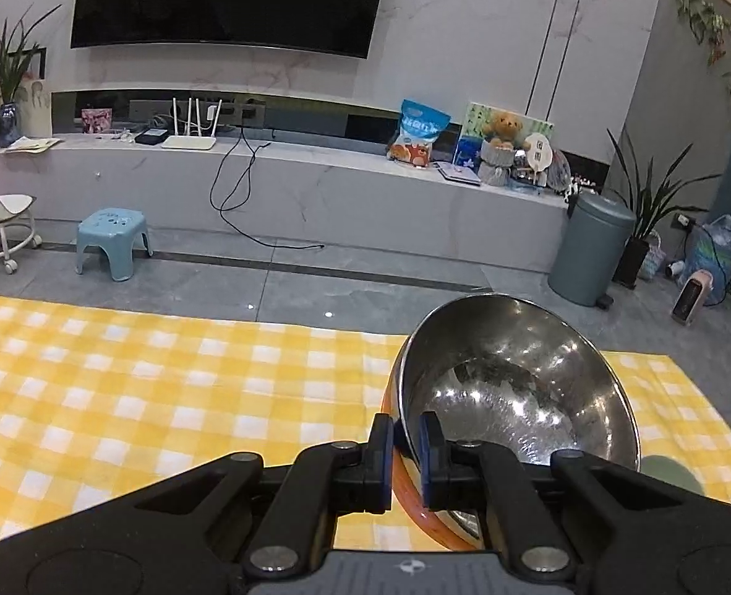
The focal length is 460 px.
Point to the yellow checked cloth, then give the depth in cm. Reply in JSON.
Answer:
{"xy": [131, 396], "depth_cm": 41.8}

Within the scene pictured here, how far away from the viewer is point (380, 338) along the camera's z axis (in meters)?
0.57

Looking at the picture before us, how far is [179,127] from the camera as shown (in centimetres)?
165.7

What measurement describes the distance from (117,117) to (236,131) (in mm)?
570

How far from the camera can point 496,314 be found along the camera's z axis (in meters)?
0.21

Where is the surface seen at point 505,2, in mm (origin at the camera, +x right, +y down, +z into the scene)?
(519, -1170, 1489)

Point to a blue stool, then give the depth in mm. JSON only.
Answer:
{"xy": [112, 241], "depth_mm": 1253}

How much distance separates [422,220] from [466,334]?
5.084 feet

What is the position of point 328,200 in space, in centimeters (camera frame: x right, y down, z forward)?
(-13.9, -35.4, 165.9)

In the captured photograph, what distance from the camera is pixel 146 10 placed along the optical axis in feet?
4.50

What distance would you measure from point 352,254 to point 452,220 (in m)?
0.40

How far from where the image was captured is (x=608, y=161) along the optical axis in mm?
1848

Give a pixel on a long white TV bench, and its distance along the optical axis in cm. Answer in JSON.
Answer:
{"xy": [286, 186], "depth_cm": 162.1}

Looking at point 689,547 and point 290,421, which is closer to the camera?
point 689,547

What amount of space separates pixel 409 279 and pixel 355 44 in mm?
897

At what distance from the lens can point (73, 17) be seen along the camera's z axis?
1.33 meters

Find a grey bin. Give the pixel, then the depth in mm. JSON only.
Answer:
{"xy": [592, 247], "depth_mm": 1564}

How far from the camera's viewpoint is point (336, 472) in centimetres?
10.0

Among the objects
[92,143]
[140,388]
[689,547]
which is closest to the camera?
[689,547]

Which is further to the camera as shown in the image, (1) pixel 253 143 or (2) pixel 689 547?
(1) pixel 253 143

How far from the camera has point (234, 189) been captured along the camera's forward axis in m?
1.61
